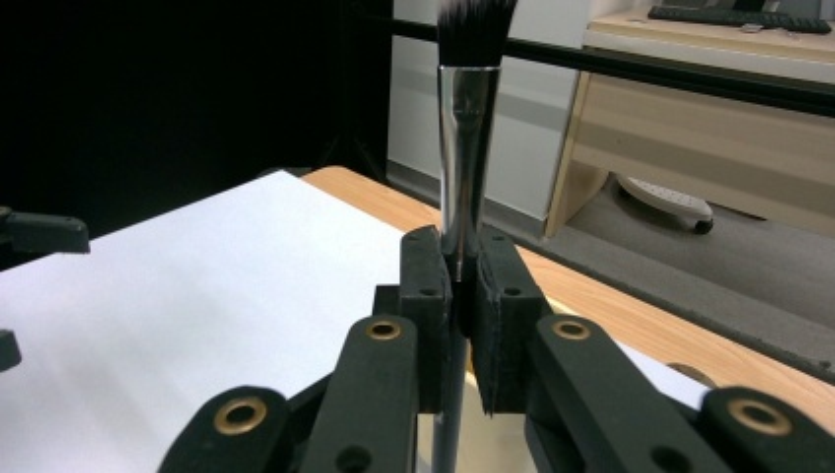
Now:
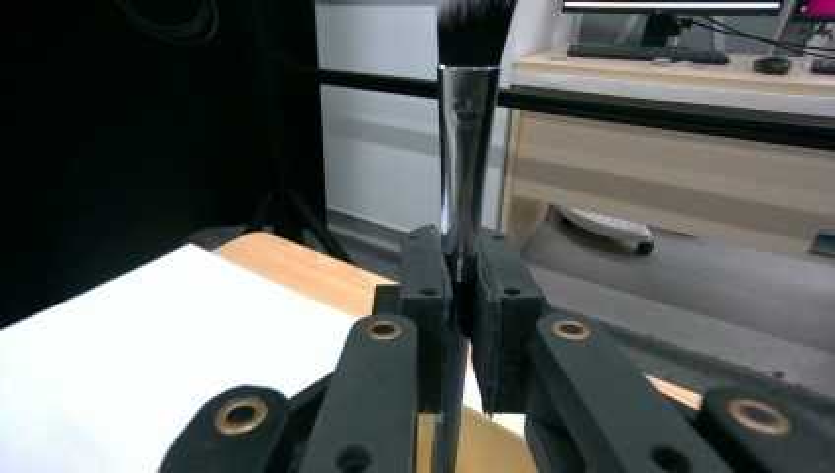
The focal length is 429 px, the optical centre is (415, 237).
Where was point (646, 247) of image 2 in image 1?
[705, 226]
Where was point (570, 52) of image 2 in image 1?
[651, 14]
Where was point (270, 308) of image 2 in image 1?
[350, 226]
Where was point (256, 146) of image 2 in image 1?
[327, 93]
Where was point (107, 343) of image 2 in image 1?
[225, 238]
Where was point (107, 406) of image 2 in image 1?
[230, 281]
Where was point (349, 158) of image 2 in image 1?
[412, 111]
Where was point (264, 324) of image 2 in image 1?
[346, 237]
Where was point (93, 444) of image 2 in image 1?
[224, 304]
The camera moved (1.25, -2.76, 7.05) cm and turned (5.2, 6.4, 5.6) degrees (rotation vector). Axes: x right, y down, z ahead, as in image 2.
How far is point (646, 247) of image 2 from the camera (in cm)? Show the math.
In image 1: (705, 226)
Lens distortion: small
Corrected for the turn = (705, 226) rotated by (-5.2, -6.4, -5.6) degrees = (639, 240)
Parallax in x = 639 - 646 = -7 px, too small to triangulate
Depth by eye ≈ 168.9 cm
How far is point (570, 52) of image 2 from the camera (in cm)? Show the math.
In image 1: (651, 14)
Lens distortion: small
Corrected for the turn = (651, 14) rotated by (-5.2, -6.4, -5.6) degrees = (565, 53)
Parallax in x = 565 - 570 = -5 px, too small to triangulate
Depth by eye ≈ 132.9 cm
